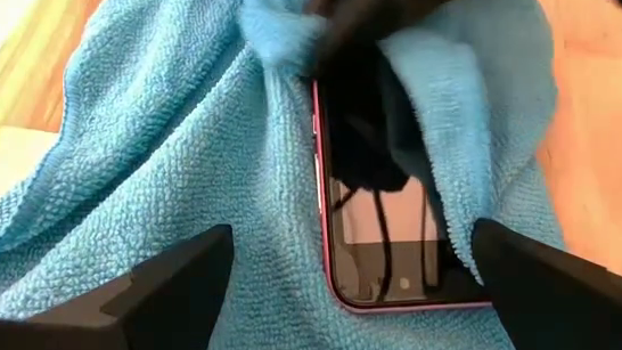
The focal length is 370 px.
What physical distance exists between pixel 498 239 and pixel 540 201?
0.04 meters

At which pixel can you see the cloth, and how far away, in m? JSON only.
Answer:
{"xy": [158, 162], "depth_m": 0.118}

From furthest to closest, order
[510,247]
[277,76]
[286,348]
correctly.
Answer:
[277,76] → [286,348] → [510,247]

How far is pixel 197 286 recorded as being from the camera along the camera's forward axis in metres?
0.08

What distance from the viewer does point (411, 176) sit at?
12.0 cm

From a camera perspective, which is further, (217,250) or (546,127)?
(546,127)

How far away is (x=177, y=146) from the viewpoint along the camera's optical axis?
12.0 cm

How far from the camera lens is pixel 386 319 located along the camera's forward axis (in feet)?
0.36

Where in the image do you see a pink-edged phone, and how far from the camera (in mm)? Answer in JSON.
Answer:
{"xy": [392, 229], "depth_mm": 115}

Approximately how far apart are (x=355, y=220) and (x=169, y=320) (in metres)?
0.06

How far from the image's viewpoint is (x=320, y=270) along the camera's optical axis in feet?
0.37

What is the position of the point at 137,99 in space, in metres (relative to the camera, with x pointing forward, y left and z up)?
(0.134, 0.062, 0.027)

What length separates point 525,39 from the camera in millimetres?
142

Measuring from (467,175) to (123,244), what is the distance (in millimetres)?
105

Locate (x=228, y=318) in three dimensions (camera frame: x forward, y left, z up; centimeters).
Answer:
(10.7, 2.4, -4.2)

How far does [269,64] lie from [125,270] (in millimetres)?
83

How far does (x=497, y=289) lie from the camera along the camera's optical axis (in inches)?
3.70

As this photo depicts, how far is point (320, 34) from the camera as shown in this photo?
0.13 m

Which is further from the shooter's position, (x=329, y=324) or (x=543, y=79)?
(x=543, y=79)
